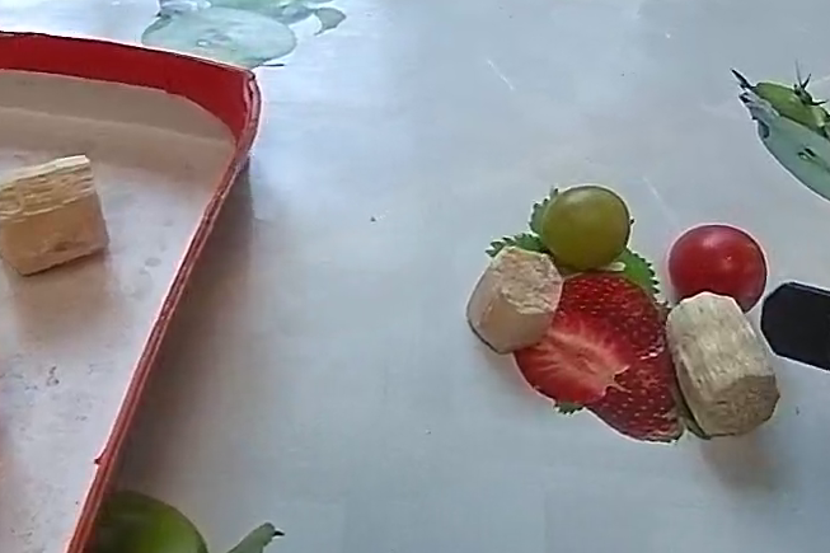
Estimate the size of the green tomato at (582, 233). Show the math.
Real size: about 2.7 cm
Opposite edges: (579, 186), (586, 272)
Size in pixels = sqrt((586 - 579)^2 + (272 - 186)^2) = 86 px
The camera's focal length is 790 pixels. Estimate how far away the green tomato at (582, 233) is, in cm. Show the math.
Distance = focal length * real size / size in pixels = 790 * 2.7 / 86 = 24.8 cm
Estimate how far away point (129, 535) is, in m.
0.17
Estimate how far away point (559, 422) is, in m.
0.21
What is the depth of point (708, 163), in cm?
28.4
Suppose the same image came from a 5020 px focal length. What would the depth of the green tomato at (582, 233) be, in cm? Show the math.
Distance = focal length * real size / size in pixels = 5020 * 2.7 / 86 = 157.6 cm
